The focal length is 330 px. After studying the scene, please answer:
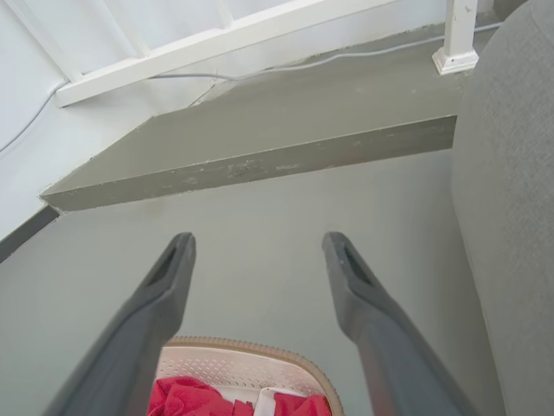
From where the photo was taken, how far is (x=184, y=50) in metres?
0.64

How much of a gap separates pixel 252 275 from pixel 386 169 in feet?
1.02

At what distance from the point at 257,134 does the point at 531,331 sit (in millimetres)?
566

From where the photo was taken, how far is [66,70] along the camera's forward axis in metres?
0.69

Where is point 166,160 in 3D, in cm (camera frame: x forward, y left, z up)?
(73.2, 25.3, 10.9)

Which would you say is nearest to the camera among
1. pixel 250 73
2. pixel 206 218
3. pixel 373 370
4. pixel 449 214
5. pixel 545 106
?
pixel 373 370

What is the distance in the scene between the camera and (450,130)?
57.5cm

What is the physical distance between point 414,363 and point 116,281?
2.264 ft

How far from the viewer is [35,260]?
77.3 cm

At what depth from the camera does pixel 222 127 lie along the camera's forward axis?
0.75m

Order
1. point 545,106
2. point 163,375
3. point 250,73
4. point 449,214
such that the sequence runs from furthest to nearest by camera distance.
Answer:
point 250,73 > point 449,214 > point 163,375 > point 545,106

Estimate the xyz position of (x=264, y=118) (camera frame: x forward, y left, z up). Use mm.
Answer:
(719, 26, 196)

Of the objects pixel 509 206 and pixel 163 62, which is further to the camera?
pixel 163 62

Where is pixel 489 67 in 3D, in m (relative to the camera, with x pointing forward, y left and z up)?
(0.300, -0.188, 0.124)

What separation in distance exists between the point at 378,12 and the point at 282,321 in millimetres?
712

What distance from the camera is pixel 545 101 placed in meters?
0.23

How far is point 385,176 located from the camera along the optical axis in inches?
23.87

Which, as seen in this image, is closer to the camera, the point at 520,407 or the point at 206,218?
the point at 520,407

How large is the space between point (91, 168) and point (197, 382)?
0.66 metres

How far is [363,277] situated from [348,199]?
520 millimetres

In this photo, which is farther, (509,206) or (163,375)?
(163,375)

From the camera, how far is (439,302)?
444 millimetres

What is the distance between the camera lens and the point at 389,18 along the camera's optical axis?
0.77m
